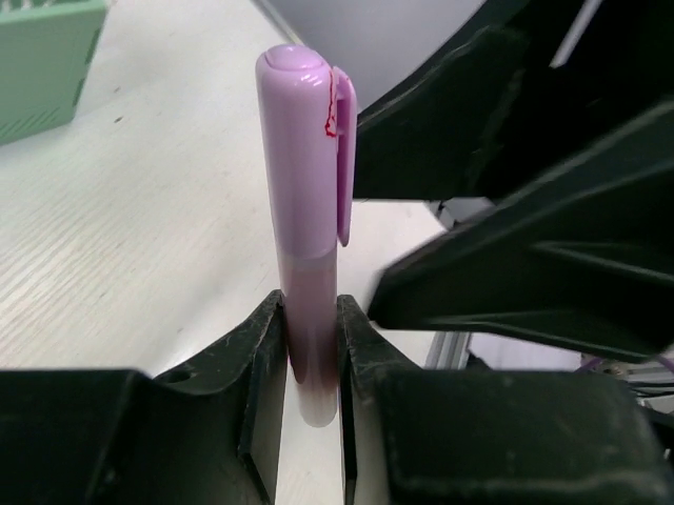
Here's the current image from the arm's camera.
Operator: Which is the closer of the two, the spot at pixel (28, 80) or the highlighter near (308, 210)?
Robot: The highlighter near (308, 210)
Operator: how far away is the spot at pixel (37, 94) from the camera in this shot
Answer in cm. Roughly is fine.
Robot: 19 centimeters
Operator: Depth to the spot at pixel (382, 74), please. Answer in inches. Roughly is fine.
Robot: 17 inches
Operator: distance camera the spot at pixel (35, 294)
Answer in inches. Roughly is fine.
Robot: 8 inches
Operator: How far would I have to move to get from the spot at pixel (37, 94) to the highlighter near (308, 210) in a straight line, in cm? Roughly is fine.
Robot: 18 centimeters
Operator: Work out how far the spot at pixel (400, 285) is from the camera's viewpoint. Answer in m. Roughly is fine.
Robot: 0.08 meters
